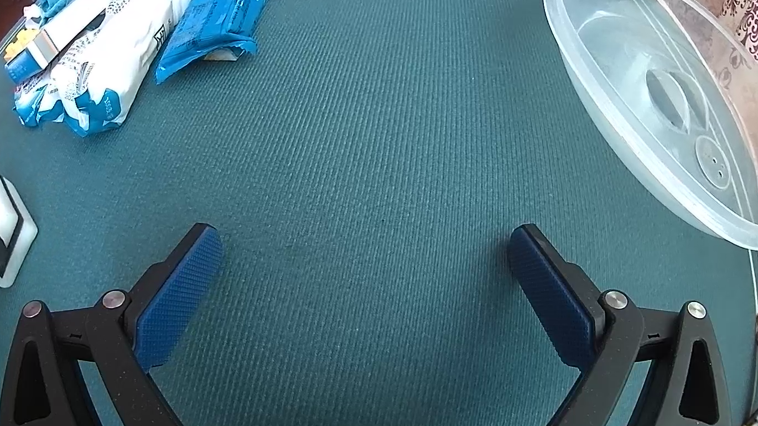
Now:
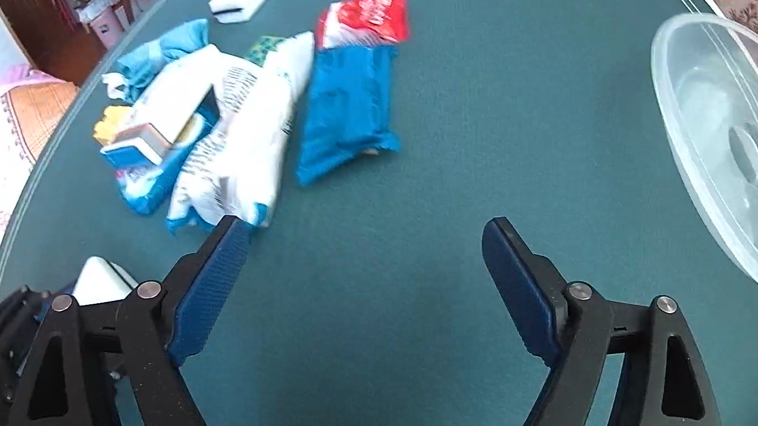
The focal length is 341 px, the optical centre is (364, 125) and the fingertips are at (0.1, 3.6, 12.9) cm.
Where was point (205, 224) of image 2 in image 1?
[70, 121]
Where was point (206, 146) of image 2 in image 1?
[81, 42]
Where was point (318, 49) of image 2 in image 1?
out of view
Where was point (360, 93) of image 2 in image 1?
[227, 3]
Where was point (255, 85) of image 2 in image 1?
out of view
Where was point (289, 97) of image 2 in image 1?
[167, 10]
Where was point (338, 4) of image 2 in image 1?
out of view
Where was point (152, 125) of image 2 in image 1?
[45, 31]
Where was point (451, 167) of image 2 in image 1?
[308, 71]
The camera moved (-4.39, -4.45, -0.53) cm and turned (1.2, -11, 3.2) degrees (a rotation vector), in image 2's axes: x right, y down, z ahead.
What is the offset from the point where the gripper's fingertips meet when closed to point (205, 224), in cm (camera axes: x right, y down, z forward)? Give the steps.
In image 1: (70, 121)
Lens distortion: too large to triangulate
Estimated depth ≈ 16.8 cm
Right of the camera ≈ -8.8 cm
Down from the camera ≈ 5.5 cm
From the fingertips = (right, down, depth) - fingertips = (-8.8, 5.5, 16.8) - (0.1, 3.6, 12.9) = (-8.9, 1.9, 3.9) cm
Is that point where the fingertips would close? no
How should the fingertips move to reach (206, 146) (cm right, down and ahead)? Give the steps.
In image 1: (81, 42)
Lens distortion: too large to triangulate
Estimated depth ≈ 16.6 cm
Right of the camera ≈ -8.3 cm
Down from the camera ≈ 1.1 cm
From the fingertips = (right, down, depth) - fingertips = (-8.3, 1.1, 16.6) - (0.1, 3.6, 12.9) = (-8.4, -2.5, 3.7) cm
Is that point where the fingertips would close? no
